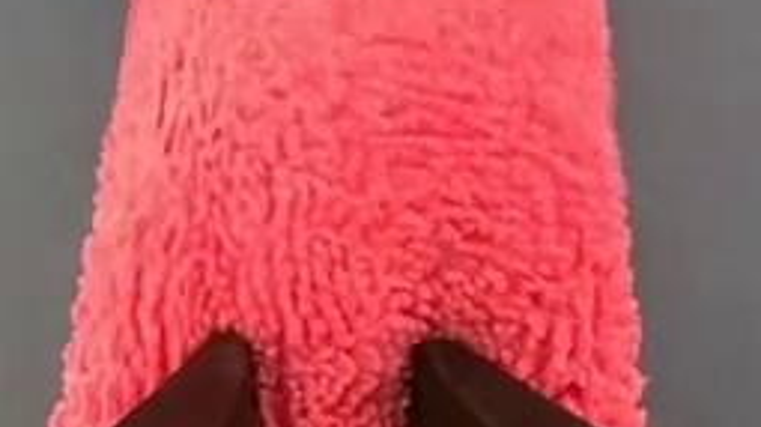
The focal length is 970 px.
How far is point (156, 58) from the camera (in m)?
0.113
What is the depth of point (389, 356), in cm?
10.0
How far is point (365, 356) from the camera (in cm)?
10.0
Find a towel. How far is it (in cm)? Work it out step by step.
Pixel: (365, 183)
Opposite edges: (94, 212), (625, 212)
Size in the image = 625 − 94 = 531 px
Real size ≈ 5.9 cm
Distance from the camera = focal length × real size ÷ size in the image = 970 × 5.9 ÷ 531 = 10.8 cm
